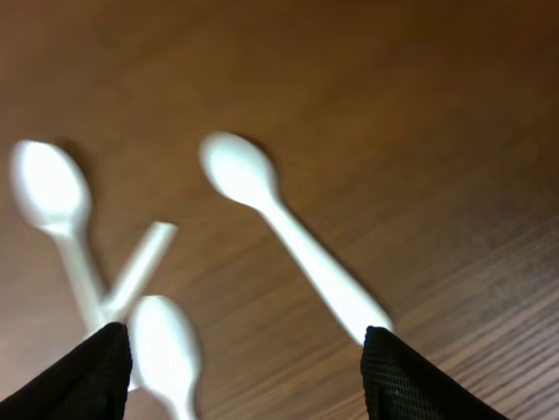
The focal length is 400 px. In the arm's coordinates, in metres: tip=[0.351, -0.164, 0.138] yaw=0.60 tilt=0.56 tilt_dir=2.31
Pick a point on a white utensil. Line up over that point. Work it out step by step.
White utensil: at (166, 353)
Spot straight below the gripper: (267, 285)
Error right in the picture ≈ -0.063 m
Error up in the picture ≈ -0.041 m
Picture right, in the arm's axes = (cos(yaw), sin(yaw)) = (cos(0.60), sin(0.60)) = (0.825, 0.565)
Picture up, in the arm's axes = (-sin(yaw), cos(yaw)) = (-0.565, 0.825)
Move = error right × picture right + error up × picture up = -0.063 × (0.825, 0.565) + (-0.041) × (-0.565, 0.825) = (-0.029, -0.069) m
Goal = tip + move = (0.351, -0.164) + (-0.029, -0.069) = (0.322, -0.233) m
Length of the move = √((-0.029)² + (-0.069)²) = 0.075 m
Already lined up (within 0.02 m)? 0.075 ≥ 0.02, so no
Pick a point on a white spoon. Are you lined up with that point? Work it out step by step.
White spoon: at (237, 166)
Spot straight below the gripper: (267, 285)
Error right in the picture ≈ -0.020 m
Error up in the picture ≈ 0.075 m
Picture right, in the arm's axes = (cos(yaw), sin(yaw)) = (cos(0.60), sin(0.60)) = (0.825, 0.565)
Picture up, in the arm's axes = (-sin(yaw), cos(yaw)) = (-0.565, 0.825)
Move = error right × picture right + error up × picture up = -0.020 × (0.825, 0.565) + 0.075 × (-0.565, 0.825) = (-0.059, 0.051) m
Goal = tip + move = (0.351, -0.164) + (-0.059, 0.051) = (0.292, -0.113) m
Length of the move = √((-0.059)² + 0.051²) = 0.078 m
Lined up (within 0.02 m)? 0.078 ≥ 0.02, so no
